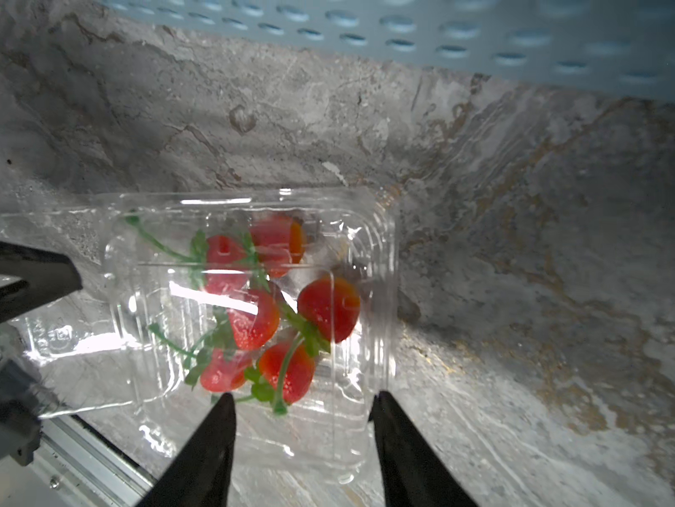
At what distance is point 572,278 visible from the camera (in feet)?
0.38

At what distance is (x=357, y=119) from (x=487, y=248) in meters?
0.07

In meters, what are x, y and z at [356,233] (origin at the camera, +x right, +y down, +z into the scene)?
(0.008, -0.009, 0.128)

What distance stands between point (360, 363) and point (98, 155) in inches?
7.31

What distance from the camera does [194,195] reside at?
0.14m

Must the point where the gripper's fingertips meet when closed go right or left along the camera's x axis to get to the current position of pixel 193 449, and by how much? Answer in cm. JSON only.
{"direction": "left", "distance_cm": 2.5}

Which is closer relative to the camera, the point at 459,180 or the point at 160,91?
the point at 459,180

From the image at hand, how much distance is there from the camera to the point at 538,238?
0.11 meters

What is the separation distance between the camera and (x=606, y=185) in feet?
0.35

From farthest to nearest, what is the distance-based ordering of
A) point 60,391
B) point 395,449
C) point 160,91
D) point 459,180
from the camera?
point 60,391 → point 160,91 → point 459,180 → point 395,449

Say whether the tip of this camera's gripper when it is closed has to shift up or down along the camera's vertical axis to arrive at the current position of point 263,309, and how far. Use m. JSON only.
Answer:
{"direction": "up", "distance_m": 0.026}

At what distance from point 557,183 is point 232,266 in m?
0.13

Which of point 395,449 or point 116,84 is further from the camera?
point 116,84

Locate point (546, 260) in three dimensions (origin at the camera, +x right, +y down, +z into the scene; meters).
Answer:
(0.077, 0.002, 0.115)

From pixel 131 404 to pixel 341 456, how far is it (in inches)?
6.05

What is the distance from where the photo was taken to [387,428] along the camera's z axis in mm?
87

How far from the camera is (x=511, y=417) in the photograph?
5.08 inches

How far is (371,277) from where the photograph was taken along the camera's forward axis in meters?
0.13

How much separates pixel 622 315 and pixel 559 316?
19 millimetres

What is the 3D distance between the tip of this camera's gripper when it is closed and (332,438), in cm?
6.8

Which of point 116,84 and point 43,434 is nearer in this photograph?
point 116,84

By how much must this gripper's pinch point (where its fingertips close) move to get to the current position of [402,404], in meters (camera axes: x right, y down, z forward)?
(0.039, 0.017, 0.044)

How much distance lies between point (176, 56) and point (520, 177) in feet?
0.53

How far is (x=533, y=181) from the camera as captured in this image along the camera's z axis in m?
0.11

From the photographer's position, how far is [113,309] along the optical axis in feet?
0.57

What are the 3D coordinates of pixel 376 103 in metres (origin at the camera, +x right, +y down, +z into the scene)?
(0.015, -0.057, 0.117)

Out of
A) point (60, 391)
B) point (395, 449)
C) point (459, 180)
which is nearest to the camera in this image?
point (395, 449)
